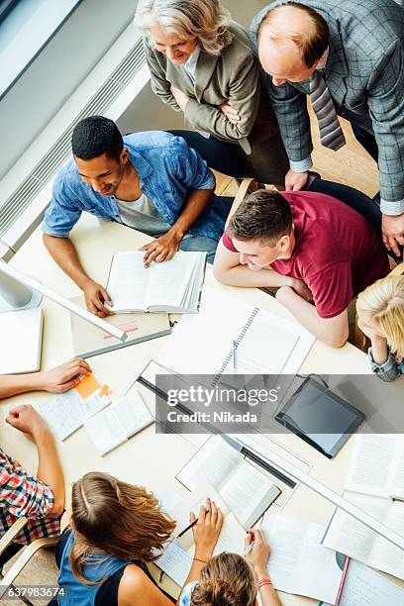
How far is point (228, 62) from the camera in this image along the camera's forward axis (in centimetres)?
209

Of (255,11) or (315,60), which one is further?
(255,11)

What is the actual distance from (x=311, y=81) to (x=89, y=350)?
3.92ft

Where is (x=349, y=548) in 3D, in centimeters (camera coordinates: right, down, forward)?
(42, 70, 181)

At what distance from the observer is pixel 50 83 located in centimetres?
289

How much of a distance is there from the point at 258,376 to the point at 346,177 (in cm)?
156

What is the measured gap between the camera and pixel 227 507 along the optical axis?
197 centimetres

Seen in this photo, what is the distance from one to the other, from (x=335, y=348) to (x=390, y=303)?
0.31 meters

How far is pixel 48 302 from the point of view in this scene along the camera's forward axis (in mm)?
2424

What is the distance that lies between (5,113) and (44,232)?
27.5 inches

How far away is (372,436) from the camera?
1957 millimetres

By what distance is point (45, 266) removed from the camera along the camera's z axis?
8.19 ft

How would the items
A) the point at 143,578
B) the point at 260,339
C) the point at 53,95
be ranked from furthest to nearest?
the point at 53,95
the point at 260,339
the point at 143,578

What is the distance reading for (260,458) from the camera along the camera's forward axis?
202 centimetres

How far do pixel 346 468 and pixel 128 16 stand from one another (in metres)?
2.29

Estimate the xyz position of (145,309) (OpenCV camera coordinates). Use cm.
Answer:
(-21, 2, 229)

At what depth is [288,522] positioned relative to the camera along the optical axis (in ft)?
6.23

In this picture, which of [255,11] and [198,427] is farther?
[255,11]

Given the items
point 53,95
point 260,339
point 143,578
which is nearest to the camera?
point 143,578

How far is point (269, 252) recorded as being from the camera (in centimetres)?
210

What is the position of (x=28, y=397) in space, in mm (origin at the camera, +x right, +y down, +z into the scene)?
(-621, 338, 2264)

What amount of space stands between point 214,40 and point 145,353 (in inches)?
42.2
